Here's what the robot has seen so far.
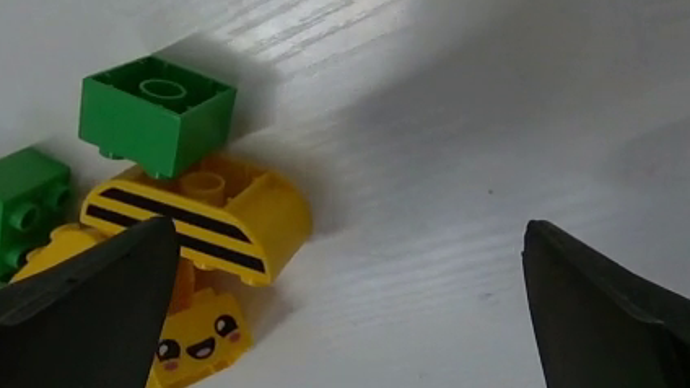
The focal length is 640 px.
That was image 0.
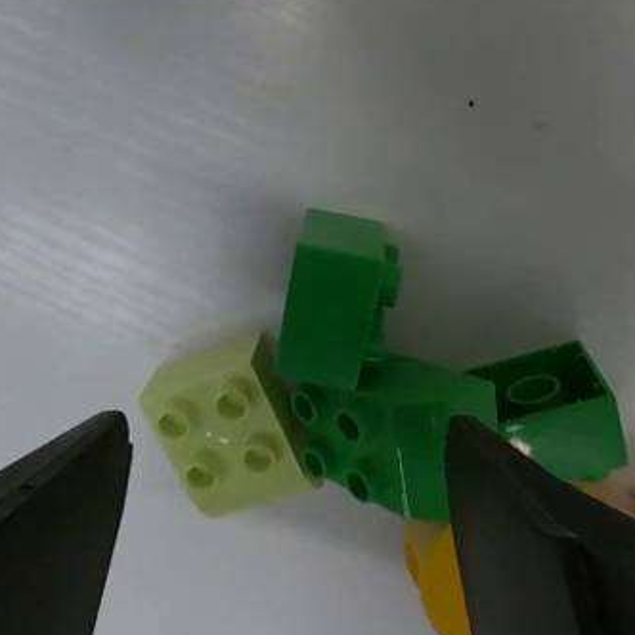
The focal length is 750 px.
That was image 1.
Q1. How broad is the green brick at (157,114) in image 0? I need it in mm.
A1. roughly 42 millimeters

